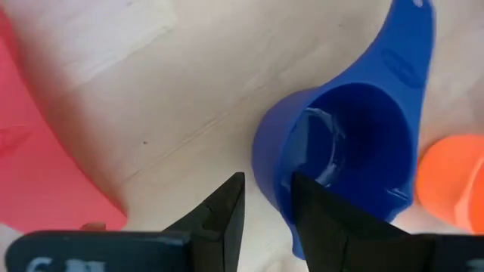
1. Would the red cup at [38, 174] survive a crop that discards the right half of the image? Return JSON.
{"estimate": "yes"}
2. Does nudging the red cup at [38, 174] on its left side, as the camera sees it, move it farther or closer, relative to the dark blue cup at [344, 162]? Return JSON.
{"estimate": "closer"}
3. Leaving out the nearer of the red cup at [38, 174] and the dark blue cup at [344, 162] to the camera, is the dark blue cup at [344, 162] the one left? Return JSON.
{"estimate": "yes"}
4. To spot the dark blue cup at [344, 162] near the beginning of an edge-to-edge sweep of the photo, should the sweep begin at the right or left edge? Return JSON.
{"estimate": "right"}
